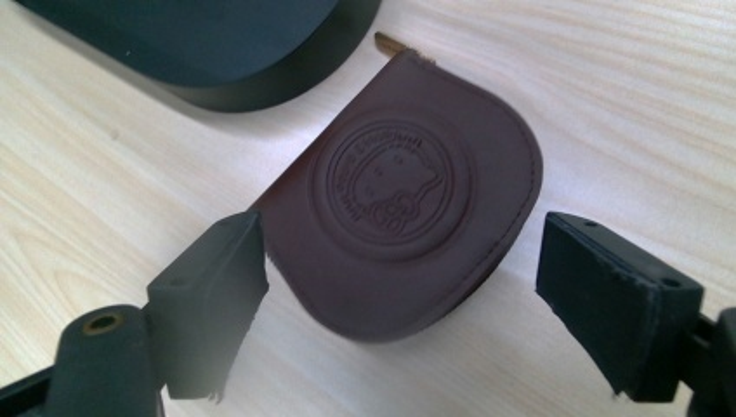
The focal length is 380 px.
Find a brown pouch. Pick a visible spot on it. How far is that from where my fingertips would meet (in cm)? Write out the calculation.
Where the fingertips would meet: at (397, 230), depth ~ 11.2 cm
Brown pouch: at (396, 205), depth ~ 14.1 cm
Ahead = object depth - fingertip depth = 14.1 - 11.2 = 2.9 cm
Right of the fingertips ~ 0.2 cm
Down from the fingertips ~ -0.7 cm
Total distance = sqrt(ahead**2 + right**2 + down**2) = sqrt(2.9**2 + 0.2**2 + (-0.7)**2) = 3.0 cm
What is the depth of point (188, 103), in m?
0.206
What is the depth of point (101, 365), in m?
0.054
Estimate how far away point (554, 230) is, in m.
0.090
